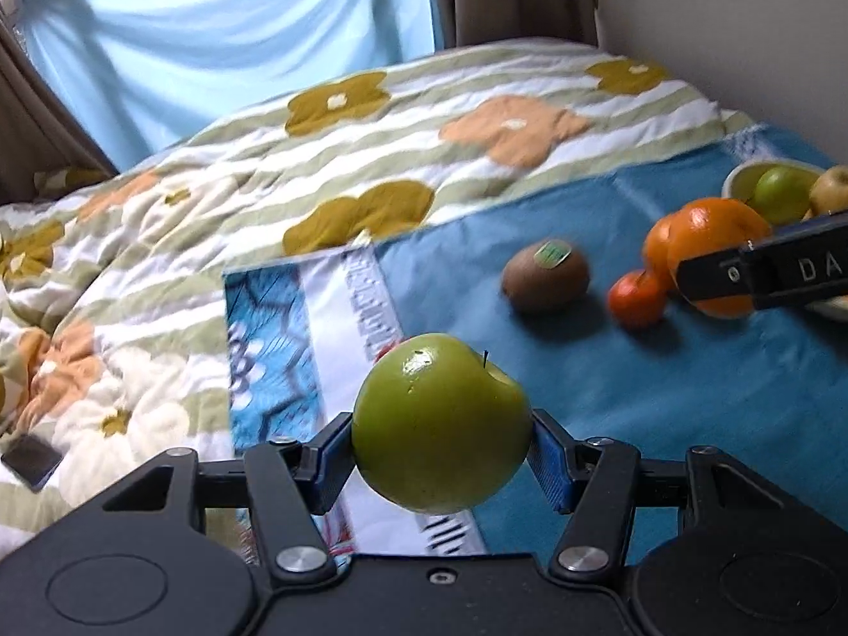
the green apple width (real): 4.9 cm
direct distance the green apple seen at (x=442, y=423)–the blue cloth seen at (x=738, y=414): 22.8 cm
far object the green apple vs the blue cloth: The blue cloth
